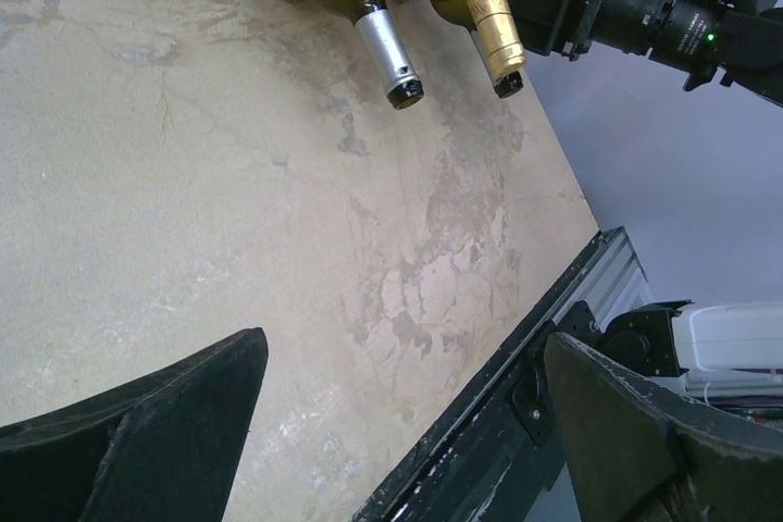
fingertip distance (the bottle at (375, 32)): 28 centimetres.
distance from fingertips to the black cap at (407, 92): 26 centimetres.
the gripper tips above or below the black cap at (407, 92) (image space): Below.
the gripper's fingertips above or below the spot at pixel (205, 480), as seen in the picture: Above.
